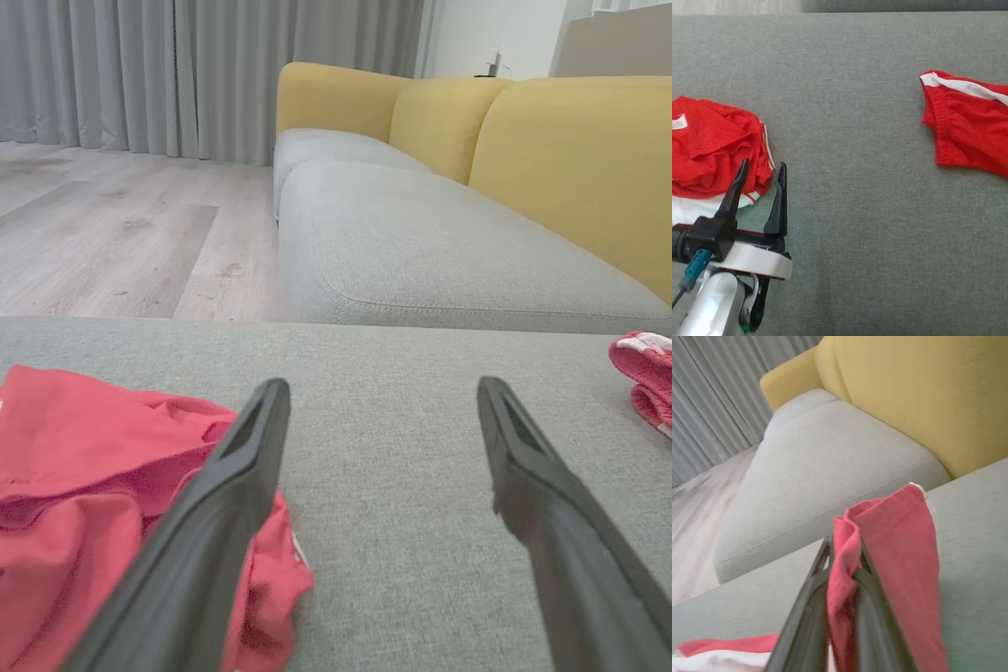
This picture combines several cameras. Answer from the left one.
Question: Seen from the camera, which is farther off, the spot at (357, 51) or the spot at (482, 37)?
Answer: spot at (357, 51)

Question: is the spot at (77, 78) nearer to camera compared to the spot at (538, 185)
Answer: nope

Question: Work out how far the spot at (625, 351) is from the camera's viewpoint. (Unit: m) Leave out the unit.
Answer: 0.29

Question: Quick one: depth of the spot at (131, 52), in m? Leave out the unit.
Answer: 3.04

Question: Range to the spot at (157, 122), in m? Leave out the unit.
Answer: 3.23

